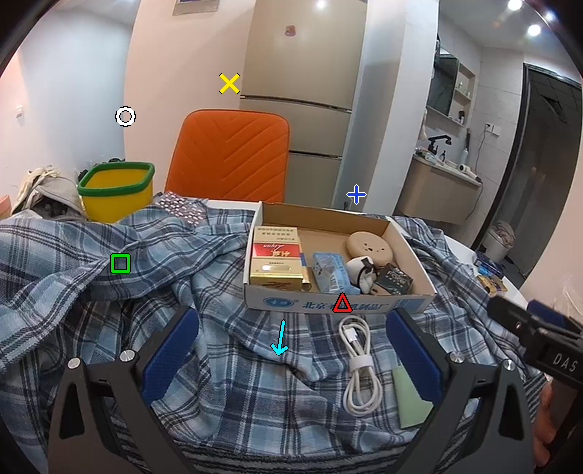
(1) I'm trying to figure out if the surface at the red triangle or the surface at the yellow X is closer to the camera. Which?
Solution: The surface at the red triangle
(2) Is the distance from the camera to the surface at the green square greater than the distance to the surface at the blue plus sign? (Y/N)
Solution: N
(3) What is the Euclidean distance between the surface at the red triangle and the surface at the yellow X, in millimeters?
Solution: 1459 mm
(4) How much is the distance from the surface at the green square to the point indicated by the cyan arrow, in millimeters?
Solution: 168 mm
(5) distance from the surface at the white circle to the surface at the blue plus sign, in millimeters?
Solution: 1727 mm
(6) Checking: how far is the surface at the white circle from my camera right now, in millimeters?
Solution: 1068 mm
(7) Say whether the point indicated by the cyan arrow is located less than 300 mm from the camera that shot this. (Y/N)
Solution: Y
